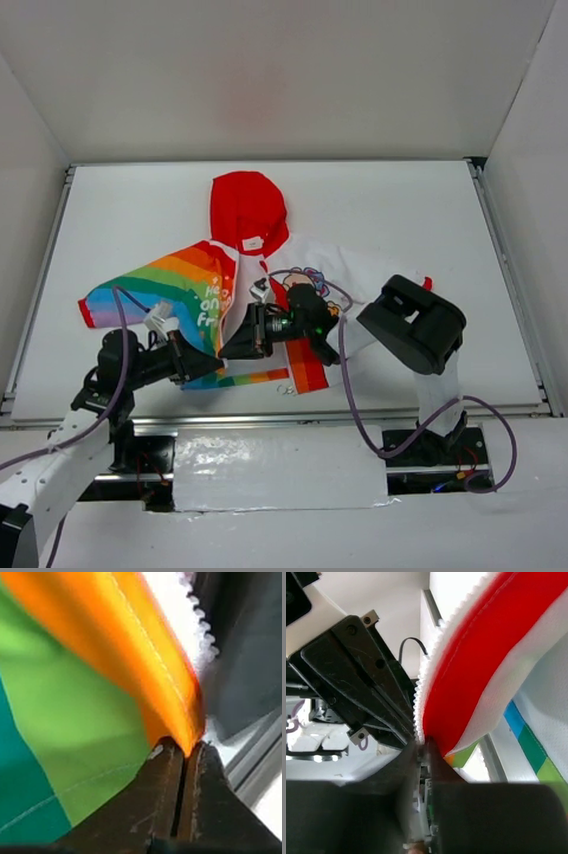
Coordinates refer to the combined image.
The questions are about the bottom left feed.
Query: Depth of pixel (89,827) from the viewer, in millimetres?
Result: The camera is 91mm from pixel (89,827).
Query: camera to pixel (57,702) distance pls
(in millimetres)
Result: Roughly 205mm.
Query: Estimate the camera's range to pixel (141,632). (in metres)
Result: That's 0.130m.
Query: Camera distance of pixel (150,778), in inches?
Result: Around 4.5in.
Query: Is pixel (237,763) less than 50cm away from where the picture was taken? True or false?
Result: true
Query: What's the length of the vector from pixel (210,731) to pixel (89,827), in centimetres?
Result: Roughly 5.8cm.
